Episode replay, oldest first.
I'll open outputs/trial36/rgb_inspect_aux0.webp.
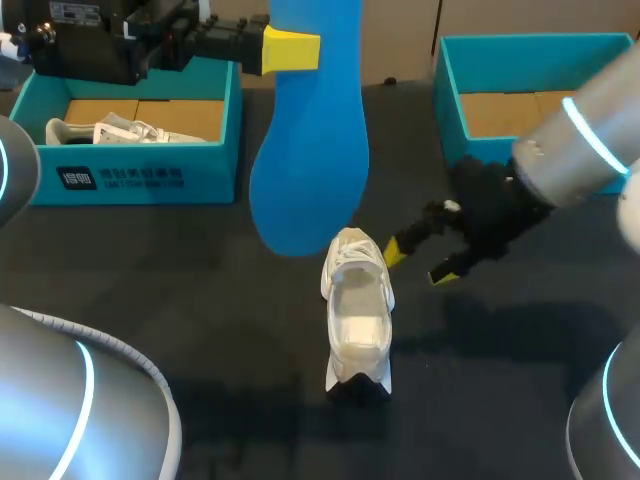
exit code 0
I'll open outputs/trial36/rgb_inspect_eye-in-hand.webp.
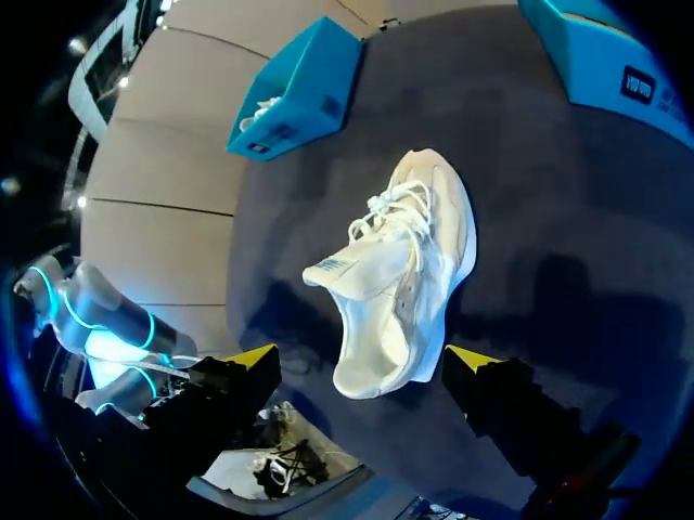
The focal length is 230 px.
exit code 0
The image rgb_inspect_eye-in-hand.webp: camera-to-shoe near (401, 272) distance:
17.8cm
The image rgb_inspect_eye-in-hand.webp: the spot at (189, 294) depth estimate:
148.7cm
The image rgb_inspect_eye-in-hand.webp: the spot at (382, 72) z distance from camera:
33.5cm
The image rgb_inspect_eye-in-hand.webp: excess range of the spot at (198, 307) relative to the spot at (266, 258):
101.1cm
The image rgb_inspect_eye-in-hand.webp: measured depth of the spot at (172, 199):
121.8cm
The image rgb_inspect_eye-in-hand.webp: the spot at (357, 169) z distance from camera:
36.4cm
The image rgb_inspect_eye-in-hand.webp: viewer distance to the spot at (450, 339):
25.3cm
